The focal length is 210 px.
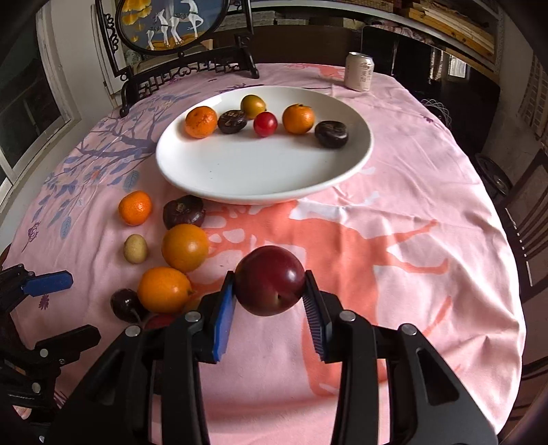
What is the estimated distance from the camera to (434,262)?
0.463 feet

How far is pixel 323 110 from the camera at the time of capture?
0.27 m

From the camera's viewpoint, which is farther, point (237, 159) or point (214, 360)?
point (237, 159)

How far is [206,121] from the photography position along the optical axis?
234mm

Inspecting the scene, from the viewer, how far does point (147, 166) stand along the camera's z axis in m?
0.24

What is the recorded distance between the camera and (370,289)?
0.455ft

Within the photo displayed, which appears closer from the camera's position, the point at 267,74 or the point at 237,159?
the point at 237,159

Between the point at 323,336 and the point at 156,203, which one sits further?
the point at 156,203

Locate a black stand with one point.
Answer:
(171, 24)

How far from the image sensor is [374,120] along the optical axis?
0.919ft

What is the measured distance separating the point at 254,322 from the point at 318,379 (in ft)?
0.20

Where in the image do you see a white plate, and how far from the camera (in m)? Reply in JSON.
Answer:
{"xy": [260, 181], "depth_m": 0.203}

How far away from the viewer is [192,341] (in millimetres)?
65

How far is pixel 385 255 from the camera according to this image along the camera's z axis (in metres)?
0.15

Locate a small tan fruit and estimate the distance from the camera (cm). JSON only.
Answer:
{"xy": [135, 249], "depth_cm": 15.1}

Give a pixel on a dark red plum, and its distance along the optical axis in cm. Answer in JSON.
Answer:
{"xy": [270, 280], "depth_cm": 10.1}

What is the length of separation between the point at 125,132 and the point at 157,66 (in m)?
0.25

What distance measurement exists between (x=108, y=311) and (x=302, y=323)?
0.17m

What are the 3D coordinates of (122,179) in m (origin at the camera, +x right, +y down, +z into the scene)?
(-0.207, -0.061, 0.235)

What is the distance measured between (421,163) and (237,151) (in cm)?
23.4

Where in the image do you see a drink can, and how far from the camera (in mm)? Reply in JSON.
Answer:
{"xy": [358, 71], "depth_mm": 339}

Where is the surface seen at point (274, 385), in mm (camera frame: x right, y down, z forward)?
(2, 104, 106)

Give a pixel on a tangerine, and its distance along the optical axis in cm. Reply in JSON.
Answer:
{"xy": [134, 208], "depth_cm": 17.2}
